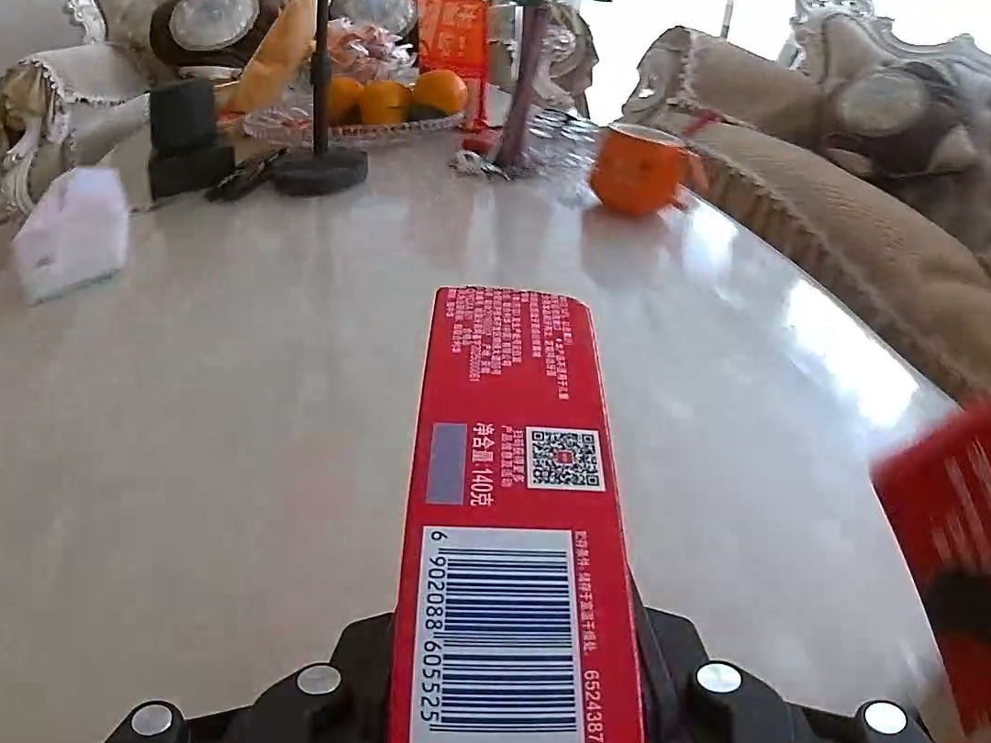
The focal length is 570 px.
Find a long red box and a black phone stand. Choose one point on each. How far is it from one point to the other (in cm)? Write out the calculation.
Long red box: pixel (518, 543), depth ≈ 8.2 cm
Black phone stand: pixel (321, 57), depth ≈ 45.1 cm
Difference across the image ≈ 44.9 cm
Depth difference = 45.1 - 8.2 = 36.9 cm
Straight-line distance = √(difference across the image² + depth difference²) = √(44.9² + 36.9²) = 58.1 cm
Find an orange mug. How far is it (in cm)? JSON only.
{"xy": [638, 167], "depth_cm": 47.8}
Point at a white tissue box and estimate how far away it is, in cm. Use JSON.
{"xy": [73, 236], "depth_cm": 31.3}
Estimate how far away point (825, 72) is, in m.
1.339
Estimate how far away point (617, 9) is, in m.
2.269
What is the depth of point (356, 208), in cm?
46.6
